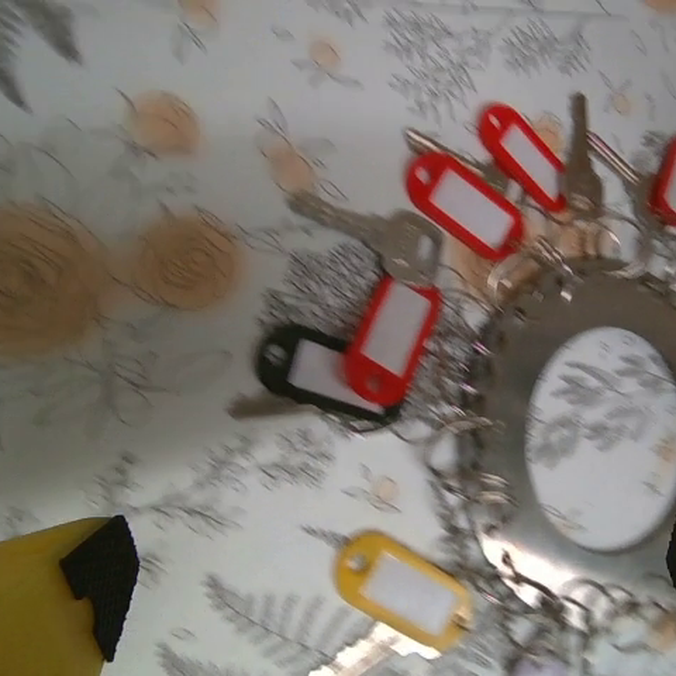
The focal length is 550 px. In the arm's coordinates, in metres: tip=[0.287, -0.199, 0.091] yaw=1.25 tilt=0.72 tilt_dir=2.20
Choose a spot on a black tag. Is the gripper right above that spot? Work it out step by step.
Black tag: pixel (304, 369)
Where the gripper would land: (284, 484)
Offset right in the image ≈ 0.006 m
Offset up in the image ≈ 0.033 m
Image right, in the arm's axes = (cos(yaw), sin(yaw)) = (cos(1.25), sin(1.25)) = (0.315, 0.949)
Image up, in the arm's axes = (-sin(yaw), cos(yaw)) = (-0.949, 0.315)
Move = offset right × image right + offset up × image up = 0.006 × (0.315, 0.949) + 0.033 × (-0.949, 0.315) = (-0.029, 0.016) m
New position = tip + move = (0.287, -0.199) + (-0.029, 0.016) = (0.258, -0.183) m
Length of the move = √((-0.029)² + 0.016²) = 0.033 m
Lined up (within 0.02 m)? 0.033 ≥ 0.02, so no
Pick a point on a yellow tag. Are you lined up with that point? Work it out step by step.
Yellow tag: pixel (400, 592)
Where the gripper would land: (284, 484)
Offset right in the image ≈ 0.036 m
Offset up in the image ≈ -0.036 m
Image right, in the arm's axes = (cos(yaw), sin(yaw)) = (cos(1.25), sin(1.25)) = (0.315, 0.949)
Image up, in the arm's axes = (-sin(yaw), cos(yaw)) = (-0.949, 0.315)
Move = offset right × image right + offset up × image up = 0.036 × (0.315, 0.949) + (-0.036) × (-0.949, 0.315) = (0.046, 0.023) m
New position = tip + move = (0.287, -0.199) + (0.046, 0.023) = (0.333, -0.176) m
Length of the move = √(0.046² + 0.023²) = 0.051 m
Lined up (within 0.02 m)? 0.051 ≥ 0.02, so no
